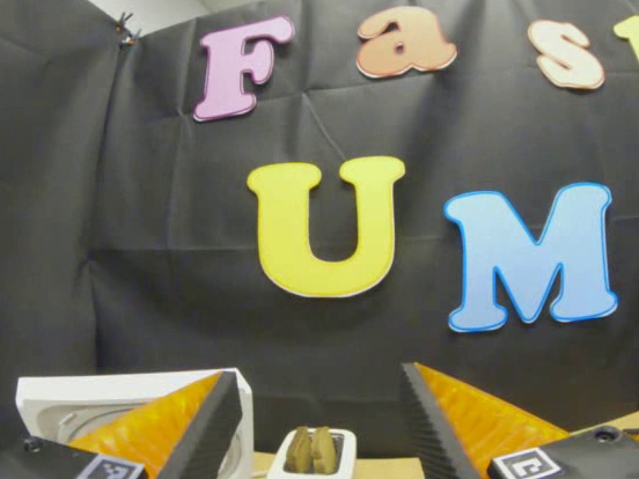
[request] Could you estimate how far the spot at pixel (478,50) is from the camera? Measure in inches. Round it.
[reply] 28 inches
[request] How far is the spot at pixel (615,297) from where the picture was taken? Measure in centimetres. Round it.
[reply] 58 centimetres
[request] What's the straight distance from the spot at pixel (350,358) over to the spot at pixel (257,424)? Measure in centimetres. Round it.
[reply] 32 centimetres
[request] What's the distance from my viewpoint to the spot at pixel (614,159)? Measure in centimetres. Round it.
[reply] 60 centimetres
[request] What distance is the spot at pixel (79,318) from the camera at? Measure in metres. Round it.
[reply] 0.85 metres
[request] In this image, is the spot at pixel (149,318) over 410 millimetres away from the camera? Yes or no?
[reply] yes
